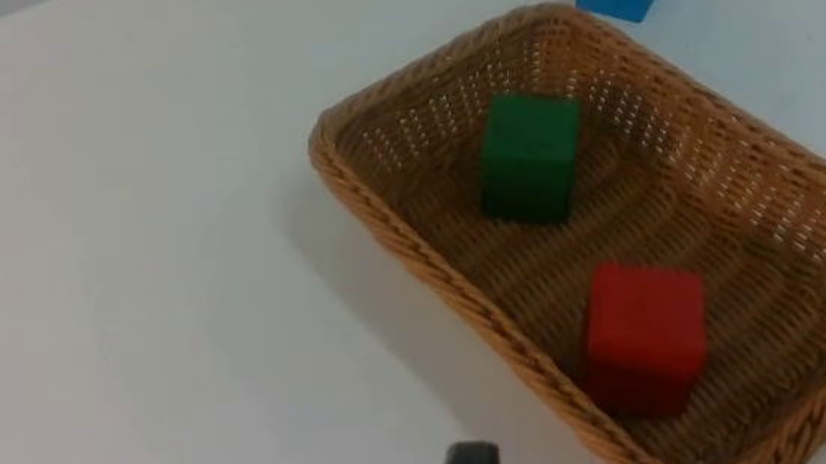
### Guess the length of the green cube at pixel column 530, row 130. [centimetres]
7 cm.

### Before I pick it up, is the red cube at pixel column 647, row 313 wider than 2.8 cm?
Yes.

### Width of the green cube at pixel column 530, row 130 please. [centimetres]
5 cm.

### What's the distance from my viewpoint to the red cube at pixel column 647, row 313? [centimetres]
41 cm.

